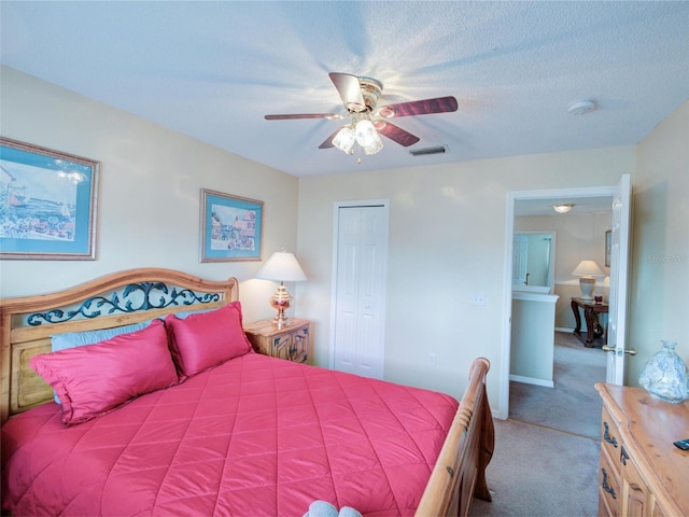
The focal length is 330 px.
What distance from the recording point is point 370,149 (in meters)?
1.77

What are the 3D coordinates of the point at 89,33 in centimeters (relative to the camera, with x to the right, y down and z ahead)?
(-116, -102, 148)

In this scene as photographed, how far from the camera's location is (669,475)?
106 cm

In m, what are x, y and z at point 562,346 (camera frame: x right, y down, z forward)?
(3.78, 1.52, 5.66)

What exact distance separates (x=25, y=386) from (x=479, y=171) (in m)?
3.72

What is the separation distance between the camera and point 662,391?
4.93 ft

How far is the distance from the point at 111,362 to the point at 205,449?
2.58 feet

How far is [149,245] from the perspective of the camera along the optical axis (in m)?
2.46

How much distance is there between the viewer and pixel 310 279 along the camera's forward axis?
411cm

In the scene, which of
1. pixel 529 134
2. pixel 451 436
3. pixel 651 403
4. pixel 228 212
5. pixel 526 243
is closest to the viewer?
pixel 451 436

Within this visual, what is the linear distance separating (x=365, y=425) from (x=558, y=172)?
274 centimetres

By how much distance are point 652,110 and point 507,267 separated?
1489 millimetres

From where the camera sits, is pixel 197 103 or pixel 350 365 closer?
pixel 197 103

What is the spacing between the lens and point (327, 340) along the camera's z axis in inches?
159

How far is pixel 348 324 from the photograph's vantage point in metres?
3.90

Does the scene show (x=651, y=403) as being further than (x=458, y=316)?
No

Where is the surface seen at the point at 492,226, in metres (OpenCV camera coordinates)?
(1.43, -0.31, 3.15)

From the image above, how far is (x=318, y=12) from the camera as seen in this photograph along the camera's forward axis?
1.31m

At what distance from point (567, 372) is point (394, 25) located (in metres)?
4.87

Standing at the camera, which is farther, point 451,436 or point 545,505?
point 545,505

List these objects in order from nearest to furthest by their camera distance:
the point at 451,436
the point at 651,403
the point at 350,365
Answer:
the point at 451,436, the point at 651,403, the point at 350,365

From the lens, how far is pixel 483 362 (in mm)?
2043

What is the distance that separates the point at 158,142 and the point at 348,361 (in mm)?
2946
